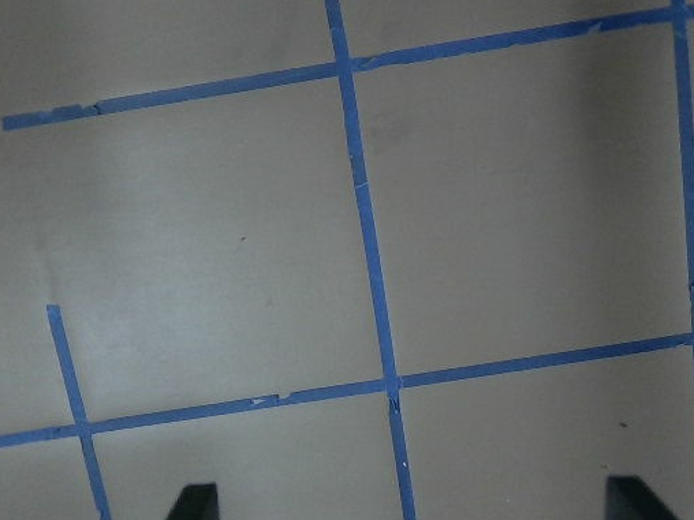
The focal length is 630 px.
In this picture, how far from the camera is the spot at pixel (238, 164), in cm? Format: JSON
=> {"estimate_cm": 46.4}
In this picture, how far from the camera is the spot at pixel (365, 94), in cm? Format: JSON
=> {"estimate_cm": 45.4}
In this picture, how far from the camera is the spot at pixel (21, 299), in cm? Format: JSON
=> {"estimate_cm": 48.6}
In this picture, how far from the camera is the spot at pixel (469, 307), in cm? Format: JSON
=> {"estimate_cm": 48.3}
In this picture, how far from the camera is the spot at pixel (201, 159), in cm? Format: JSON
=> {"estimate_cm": 46.4}
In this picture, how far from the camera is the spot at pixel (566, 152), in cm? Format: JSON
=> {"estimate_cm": 45.9}
